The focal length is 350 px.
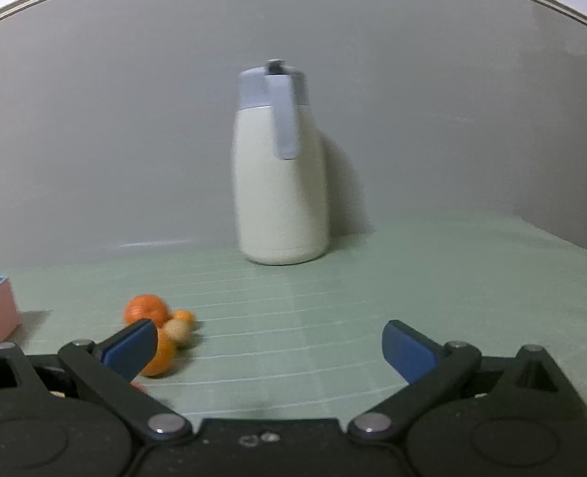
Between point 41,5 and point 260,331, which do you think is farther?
point 41,5

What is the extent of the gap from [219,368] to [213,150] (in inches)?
15.97

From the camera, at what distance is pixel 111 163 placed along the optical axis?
0.552m

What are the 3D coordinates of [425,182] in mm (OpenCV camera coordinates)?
(252, -105, 627)

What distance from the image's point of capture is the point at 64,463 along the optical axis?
40mm

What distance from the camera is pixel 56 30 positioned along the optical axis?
476 millimetres

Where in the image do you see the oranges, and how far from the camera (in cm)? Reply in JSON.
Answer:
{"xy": [147, 308], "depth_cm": 29.1}

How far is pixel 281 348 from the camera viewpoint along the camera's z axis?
0.946ft

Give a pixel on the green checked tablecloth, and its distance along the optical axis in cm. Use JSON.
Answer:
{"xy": [420, 288], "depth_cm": 38.5}

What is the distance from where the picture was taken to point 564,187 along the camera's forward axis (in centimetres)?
67.6

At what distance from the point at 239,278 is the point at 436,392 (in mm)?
394

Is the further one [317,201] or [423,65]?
[423,65]

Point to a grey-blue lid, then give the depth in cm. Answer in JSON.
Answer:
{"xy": [253, 90], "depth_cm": 43.9}

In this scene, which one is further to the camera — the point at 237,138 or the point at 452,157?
the point at 452,157

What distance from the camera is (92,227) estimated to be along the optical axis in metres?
0.571

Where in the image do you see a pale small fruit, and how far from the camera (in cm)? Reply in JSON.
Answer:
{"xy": [179, 332], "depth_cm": 28.0}

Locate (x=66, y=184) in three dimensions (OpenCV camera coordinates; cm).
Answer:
(-41.9, -10.2, 54.8)

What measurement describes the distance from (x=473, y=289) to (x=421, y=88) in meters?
0.406

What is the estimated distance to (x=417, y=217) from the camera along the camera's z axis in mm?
640

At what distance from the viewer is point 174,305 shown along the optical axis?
0.379 metres

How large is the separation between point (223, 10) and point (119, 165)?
0.335 meters
